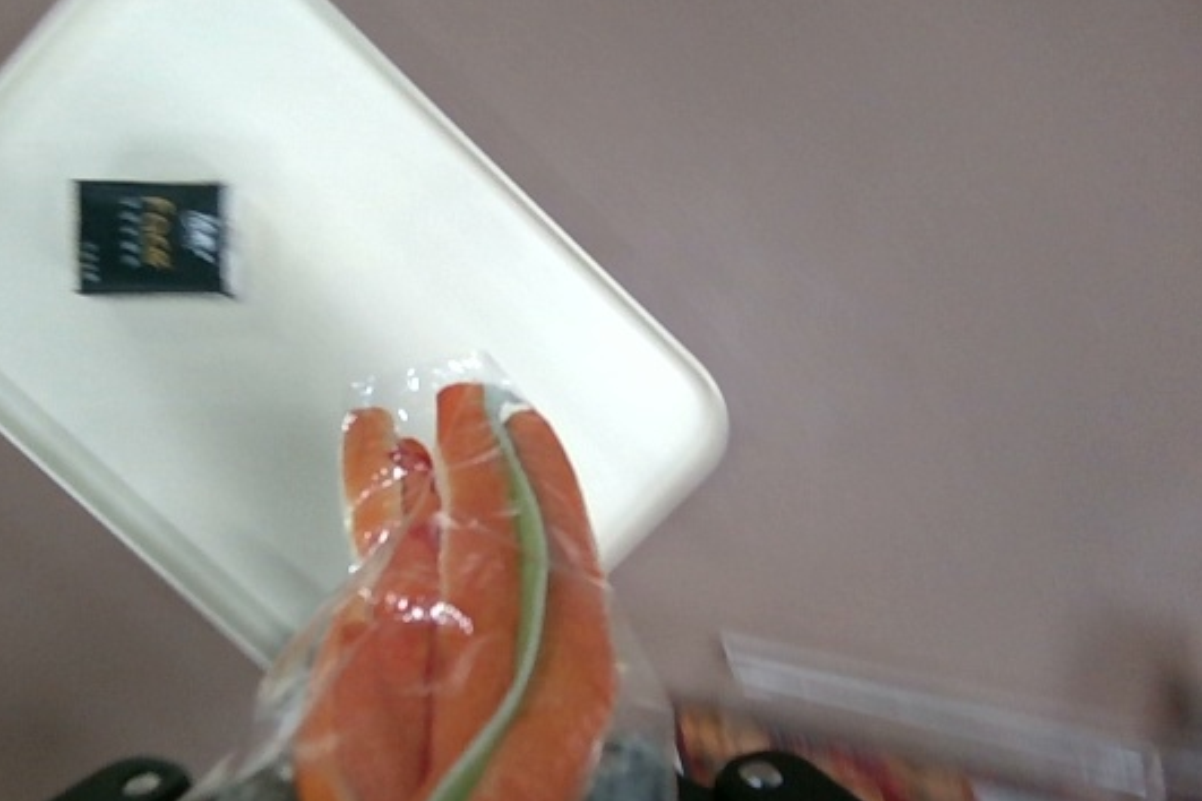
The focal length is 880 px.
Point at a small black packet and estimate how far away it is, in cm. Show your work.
Pixel: (152, 236)
Opposite edges: (78, 237), (225, 237)
Apparent size = 225 - 78 = 147 px
Actual size ≈ 6.9 cm
Depth = focal length · actual size / apparent size = 880 · 6.9 / 147 = 41.3 cm
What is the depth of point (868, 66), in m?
0.44
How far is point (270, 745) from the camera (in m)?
0.11
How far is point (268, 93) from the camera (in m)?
0.43
